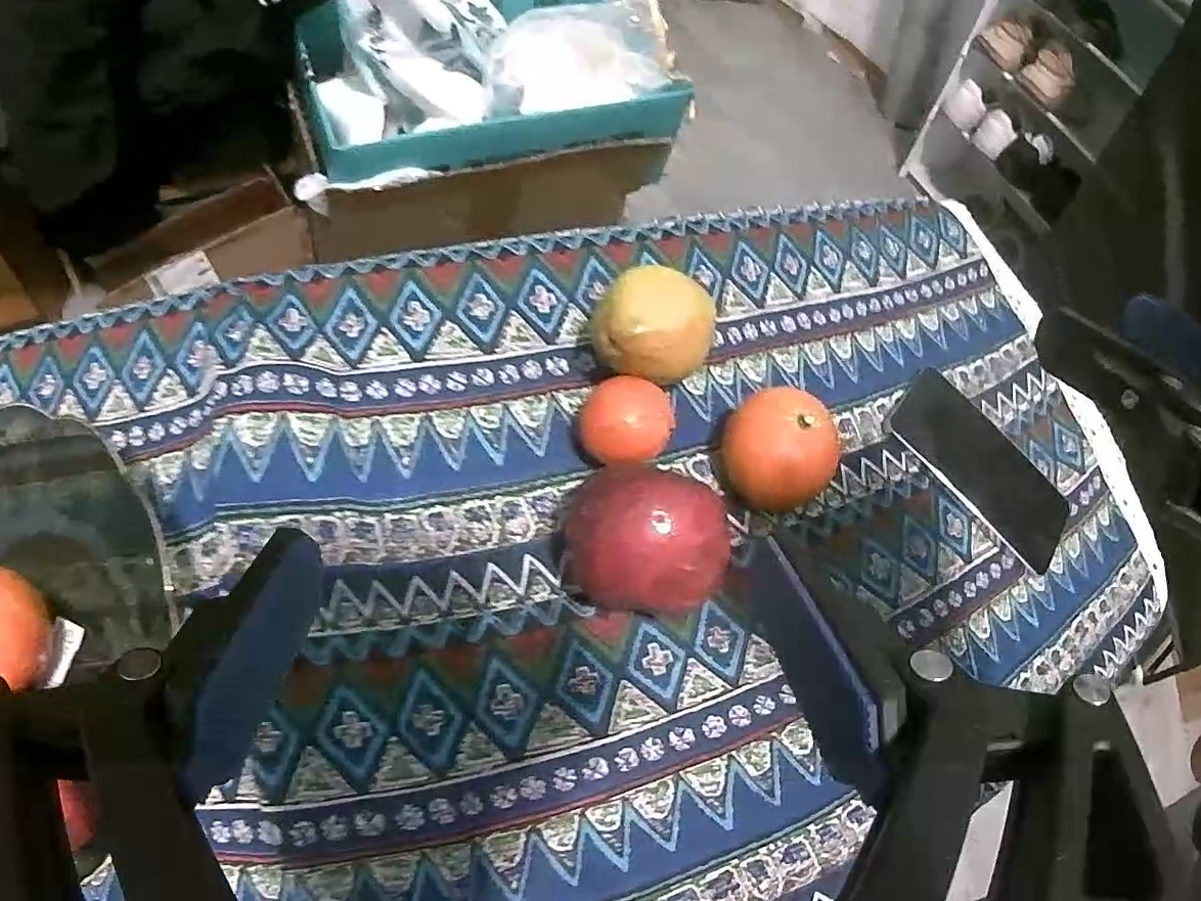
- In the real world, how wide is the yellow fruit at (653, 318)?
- 63 mm
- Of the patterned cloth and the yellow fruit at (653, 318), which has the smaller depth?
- The patterned cloth
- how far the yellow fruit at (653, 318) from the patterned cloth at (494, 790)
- 230 mm
